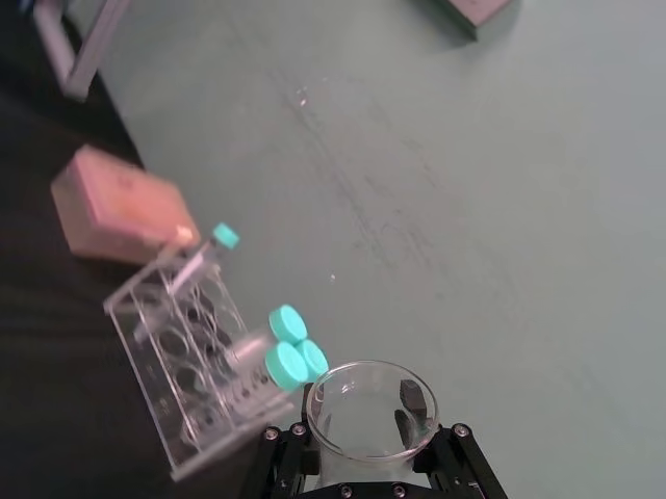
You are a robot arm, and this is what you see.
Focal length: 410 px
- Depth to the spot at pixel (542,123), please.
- Approx. 0.647 meters
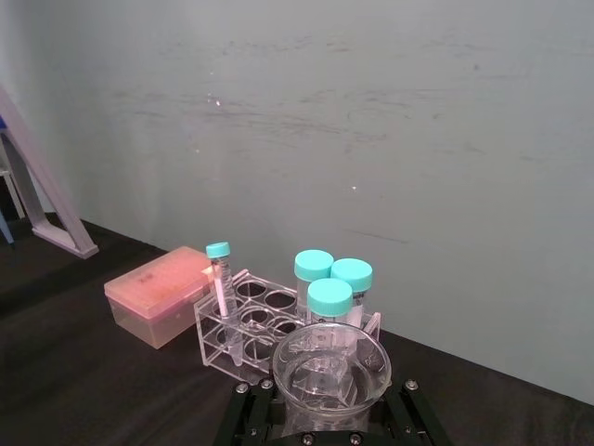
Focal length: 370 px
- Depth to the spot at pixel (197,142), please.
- Approx. 0.881 meters
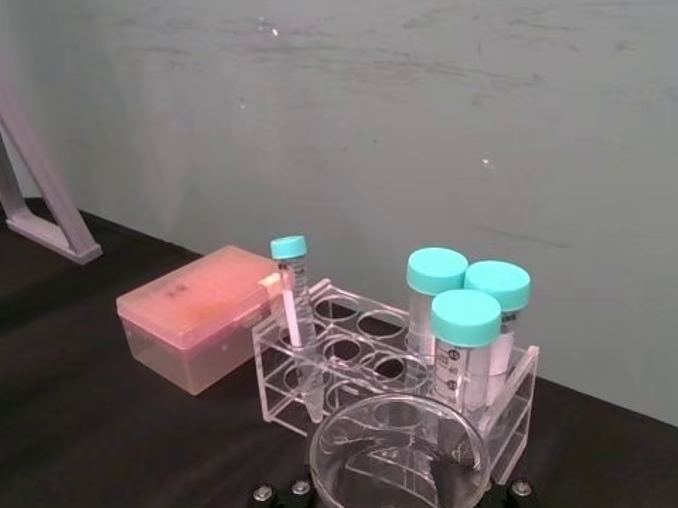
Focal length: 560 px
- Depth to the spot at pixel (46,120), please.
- Approx. 1.291 meters
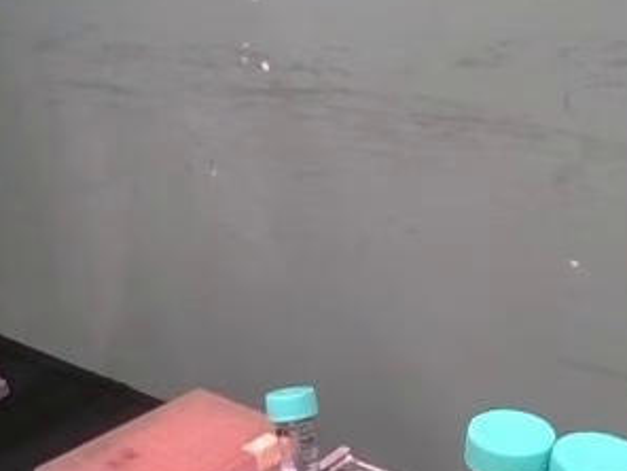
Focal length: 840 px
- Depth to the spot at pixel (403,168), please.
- Approx. 0.774 meters
